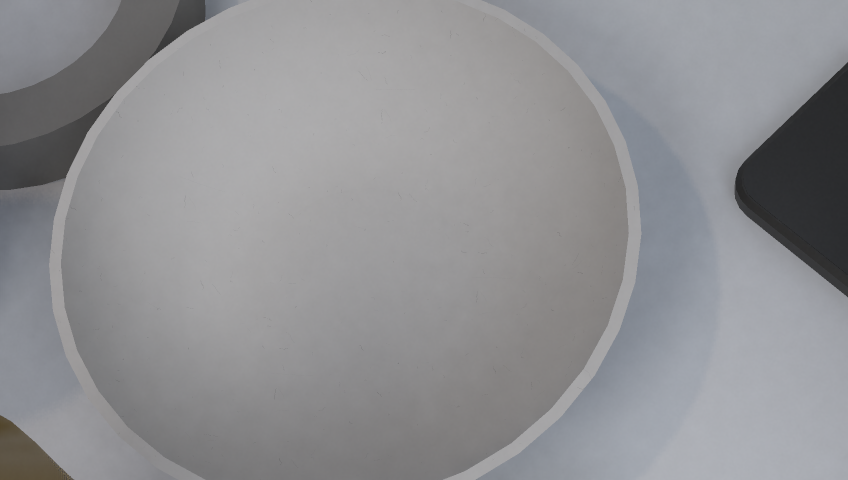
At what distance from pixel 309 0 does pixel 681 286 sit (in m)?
0.124

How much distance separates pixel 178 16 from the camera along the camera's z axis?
0.454 m

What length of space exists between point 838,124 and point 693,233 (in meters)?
0.048

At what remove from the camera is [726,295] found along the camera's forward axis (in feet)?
1.385

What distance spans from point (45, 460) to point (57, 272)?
0.142 m

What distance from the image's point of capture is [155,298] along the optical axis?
16.71 inches

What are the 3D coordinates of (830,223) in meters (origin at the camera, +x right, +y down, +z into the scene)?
(0.105, -0.004, 0.419)

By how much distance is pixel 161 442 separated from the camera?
1.269 ft

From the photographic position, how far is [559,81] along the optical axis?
0.415 m

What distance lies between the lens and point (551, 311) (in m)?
0.412

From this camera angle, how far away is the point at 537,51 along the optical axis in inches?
16.38

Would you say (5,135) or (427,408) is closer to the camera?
(427,408)

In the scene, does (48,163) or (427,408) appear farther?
(48,163)

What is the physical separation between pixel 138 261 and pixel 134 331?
21 millimetres

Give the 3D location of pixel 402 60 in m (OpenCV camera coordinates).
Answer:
(-0.006, -0.049, 0.439)

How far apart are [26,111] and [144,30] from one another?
0.039 m

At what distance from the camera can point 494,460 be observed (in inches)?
14.47

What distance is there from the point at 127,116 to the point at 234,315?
0.060 metres

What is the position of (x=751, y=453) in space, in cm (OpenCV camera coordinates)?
(8.2, 5.3, 40.3)

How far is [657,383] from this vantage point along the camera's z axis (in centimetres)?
41.4
